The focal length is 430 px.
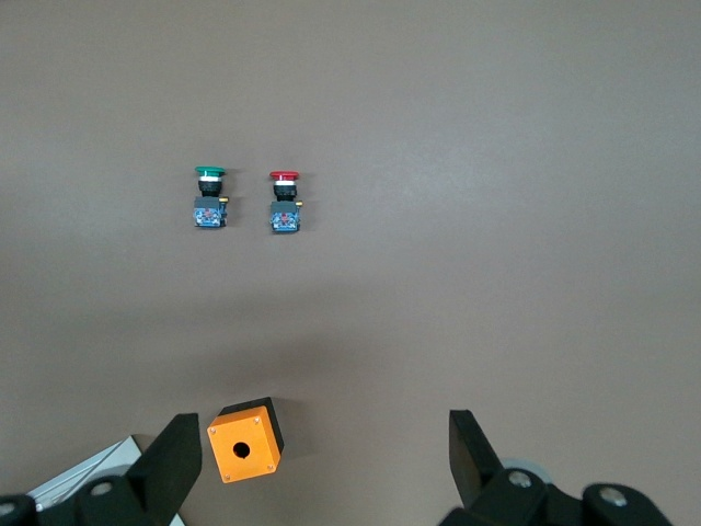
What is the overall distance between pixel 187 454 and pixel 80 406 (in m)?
0.594

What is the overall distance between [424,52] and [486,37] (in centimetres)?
8.2

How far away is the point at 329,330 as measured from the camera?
588 mm

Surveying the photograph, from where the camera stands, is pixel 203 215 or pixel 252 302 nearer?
pixel 203 215

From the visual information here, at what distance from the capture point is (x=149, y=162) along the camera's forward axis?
1.874 ft

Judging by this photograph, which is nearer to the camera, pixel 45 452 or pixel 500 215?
pixel 500 215

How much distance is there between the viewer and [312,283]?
1.910 feet

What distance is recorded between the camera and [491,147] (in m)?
0.558

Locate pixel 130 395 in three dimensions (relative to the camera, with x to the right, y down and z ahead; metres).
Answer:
(-0.319, 0.187, 0.604)

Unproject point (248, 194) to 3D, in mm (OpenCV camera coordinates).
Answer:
(-142, -95, 572)

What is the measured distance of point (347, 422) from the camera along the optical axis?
60.0cm

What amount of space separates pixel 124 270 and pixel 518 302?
546 mm

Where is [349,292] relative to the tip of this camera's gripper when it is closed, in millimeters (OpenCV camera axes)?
(7, -22, 418)

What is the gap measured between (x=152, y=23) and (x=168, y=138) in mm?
150

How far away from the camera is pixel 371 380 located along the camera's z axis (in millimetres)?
593

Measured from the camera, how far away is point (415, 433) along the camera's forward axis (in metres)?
0.600

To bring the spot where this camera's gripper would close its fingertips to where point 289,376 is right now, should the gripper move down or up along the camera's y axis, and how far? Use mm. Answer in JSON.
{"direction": "down", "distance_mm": 97}

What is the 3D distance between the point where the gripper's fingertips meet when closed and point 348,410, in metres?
0.459

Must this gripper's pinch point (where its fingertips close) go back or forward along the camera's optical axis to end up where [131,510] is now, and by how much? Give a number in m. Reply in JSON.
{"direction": "back", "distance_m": 0.070}

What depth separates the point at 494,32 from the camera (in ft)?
1.781

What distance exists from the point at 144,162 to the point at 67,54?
0.173m

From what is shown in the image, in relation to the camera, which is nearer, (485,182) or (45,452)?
(485,182)

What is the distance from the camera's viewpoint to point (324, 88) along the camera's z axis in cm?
55.6

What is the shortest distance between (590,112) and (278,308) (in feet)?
1.608

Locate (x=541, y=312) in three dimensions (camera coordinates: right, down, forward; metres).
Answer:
(0.258, 0.066, 0.578)
